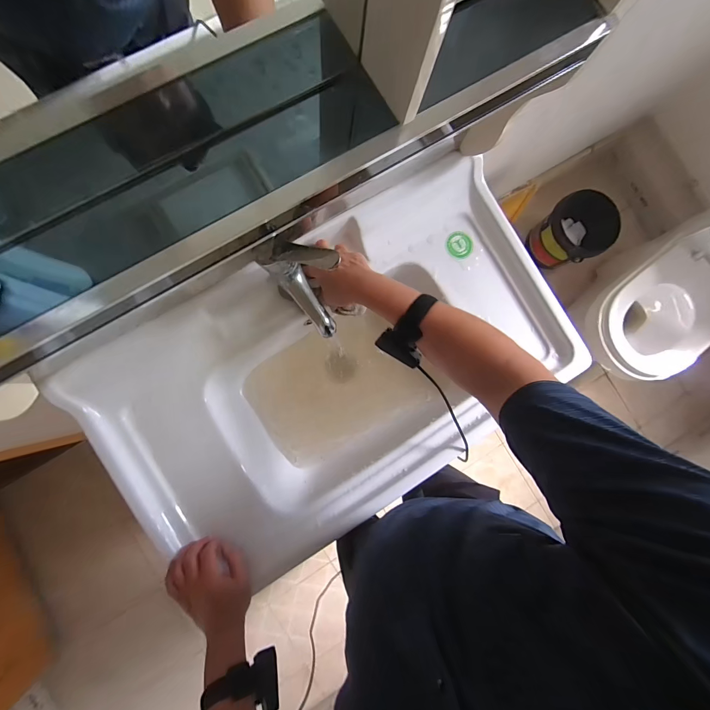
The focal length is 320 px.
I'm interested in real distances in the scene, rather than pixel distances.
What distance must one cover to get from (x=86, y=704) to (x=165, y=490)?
1435 millimetres

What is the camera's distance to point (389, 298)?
0.43m

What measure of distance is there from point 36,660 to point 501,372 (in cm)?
182.3

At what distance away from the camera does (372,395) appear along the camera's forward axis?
68.5cm

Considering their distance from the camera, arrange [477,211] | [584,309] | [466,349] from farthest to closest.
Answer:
[584,309]
[477,211]
[466,349]

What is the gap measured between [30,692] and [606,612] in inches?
71.80

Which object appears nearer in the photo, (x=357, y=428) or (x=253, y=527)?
(x=253, y=527)

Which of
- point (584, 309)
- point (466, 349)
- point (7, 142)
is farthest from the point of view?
point (584, 309)

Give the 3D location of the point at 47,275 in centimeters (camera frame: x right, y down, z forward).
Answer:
(-30.3, -7.8, 32.0)

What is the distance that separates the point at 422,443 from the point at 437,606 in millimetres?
310

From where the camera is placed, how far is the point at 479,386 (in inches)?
15.24

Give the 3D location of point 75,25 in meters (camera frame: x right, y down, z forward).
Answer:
(-0.460, -0.542, 0.533)

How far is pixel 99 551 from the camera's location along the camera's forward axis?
1.37 m

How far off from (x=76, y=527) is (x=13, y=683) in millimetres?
458

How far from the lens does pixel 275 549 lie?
53.2 cm

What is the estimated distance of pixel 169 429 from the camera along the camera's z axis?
56.7cm

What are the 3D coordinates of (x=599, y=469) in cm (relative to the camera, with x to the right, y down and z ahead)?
(19.3, 9.1, 25.6)

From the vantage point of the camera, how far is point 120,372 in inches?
21.06

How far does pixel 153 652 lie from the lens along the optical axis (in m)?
1.39

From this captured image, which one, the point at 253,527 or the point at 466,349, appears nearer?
the point at 466,349

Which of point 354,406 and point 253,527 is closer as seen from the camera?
point 253,527

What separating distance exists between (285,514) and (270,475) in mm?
74

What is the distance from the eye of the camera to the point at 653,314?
1272 millimetres
